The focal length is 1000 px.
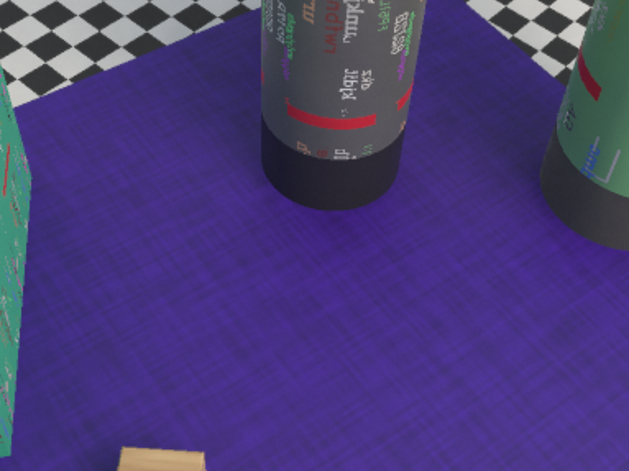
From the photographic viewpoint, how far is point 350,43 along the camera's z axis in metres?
0.437

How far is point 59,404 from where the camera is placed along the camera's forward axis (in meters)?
0.452

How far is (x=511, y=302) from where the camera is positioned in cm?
49.6

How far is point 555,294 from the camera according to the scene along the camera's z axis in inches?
19.70

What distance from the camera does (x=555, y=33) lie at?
627 mm

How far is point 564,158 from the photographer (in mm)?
508

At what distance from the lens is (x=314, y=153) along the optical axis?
495mm

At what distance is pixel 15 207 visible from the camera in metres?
0.482

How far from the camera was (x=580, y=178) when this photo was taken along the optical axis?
50.1 centimetres
